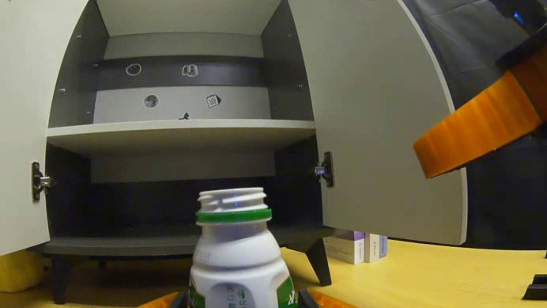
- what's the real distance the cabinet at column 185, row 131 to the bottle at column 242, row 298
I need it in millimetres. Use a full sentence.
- Measured point to point, the cabinet at column 185, row 131 and the bottle at column 242, row 298 are 365 millimetres apart.
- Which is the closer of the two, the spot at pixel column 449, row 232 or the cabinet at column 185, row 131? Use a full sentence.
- For the spot at pixel column 449, row 232 versus the cabinet at column 185, row 131, closer to the camera is the spot at pixel column 449, row 232.
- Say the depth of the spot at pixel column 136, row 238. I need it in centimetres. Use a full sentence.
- The z-distance from the camera to the spot at pixel column 136, row 238 is 39.0 centimetres.
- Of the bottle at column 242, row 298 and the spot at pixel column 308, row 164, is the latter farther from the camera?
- Yes.
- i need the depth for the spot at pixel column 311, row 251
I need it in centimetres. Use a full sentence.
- The z-distance from the camera to the spot at pixel column 311, row 251 is 45.3 centimetres.
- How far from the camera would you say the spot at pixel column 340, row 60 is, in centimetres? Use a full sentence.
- In camera coordinates, the spot at pixel column 340, row 60 has a depth of 38.5 centimetres.
